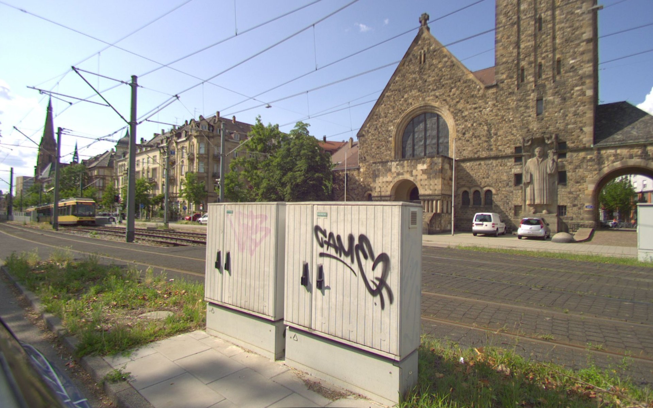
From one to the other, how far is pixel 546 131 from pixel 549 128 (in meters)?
0.26

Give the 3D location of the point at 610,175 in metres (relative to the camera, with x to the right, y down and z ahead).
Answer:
(24.75, -2.27, 28.99)

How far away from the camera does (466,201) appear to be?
32495mm

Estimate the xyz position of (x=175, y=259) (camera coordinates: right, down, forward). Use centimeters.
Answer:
(-434, 163, 1008)

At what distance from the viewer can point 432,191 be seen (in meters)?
30.5

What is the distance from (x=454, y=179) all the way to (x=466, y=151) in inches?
246

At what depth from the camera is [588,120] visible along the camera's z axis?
1029 inches

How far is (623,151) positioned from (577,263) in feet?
69.2

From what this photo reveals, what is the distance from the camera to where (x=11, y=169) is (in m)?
45.9

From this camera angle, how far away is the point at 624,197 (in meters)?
70.7

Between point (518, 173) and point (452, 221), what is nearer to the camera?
point (452, 221)

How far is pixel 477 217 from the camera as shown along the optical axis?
2727cm

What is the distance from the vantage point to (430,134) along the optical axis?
1395 inches

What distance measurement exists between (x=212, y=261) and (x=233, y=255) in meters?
1.23

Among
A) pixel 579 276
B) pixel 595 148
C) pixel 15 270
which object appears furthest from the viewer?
pixel 595 148

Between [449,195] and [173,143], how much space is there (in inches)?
2425

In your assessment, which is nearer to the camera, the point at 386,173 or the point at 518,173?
the point at 518,173

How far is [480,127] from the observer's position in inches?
1236

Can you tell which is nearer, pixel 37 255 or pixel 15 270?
pixel 15 270

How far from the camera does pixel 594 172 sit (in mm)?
25803

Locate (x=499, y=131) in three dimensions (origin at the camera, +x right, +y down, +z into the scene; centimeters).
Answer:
(1591, -623, 3040)

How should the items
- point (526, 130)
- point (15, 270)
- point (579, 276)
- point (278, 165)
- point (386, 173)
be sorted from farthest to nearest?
point (278, 165) → point (386, 173) → point (526, 130) → point (579, 276) → point (15, 270)

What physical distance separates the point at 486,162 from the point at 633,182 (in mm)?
70988
